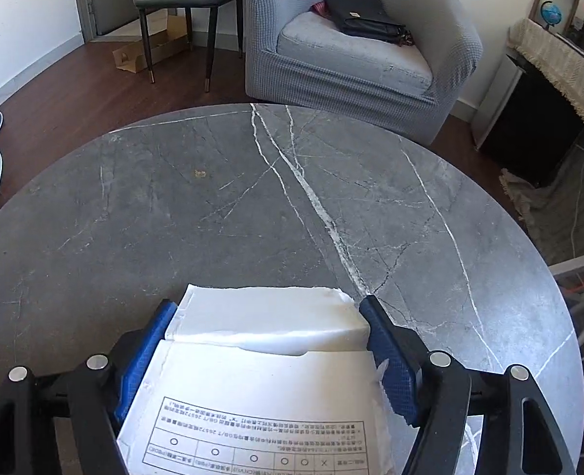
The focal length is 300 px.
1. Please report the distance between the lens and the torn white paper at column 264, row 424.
7.2 cm
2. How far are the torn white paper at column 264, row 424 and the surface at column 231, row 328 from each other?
4.0 cm
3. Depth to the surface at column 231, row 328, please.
10.3 cm
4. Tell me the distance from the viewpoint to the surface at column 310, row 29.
76.8 cm
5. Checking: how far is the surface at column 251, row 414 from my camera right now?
7.4 cm
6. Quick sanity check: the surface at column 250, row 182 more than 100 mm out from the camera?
yes
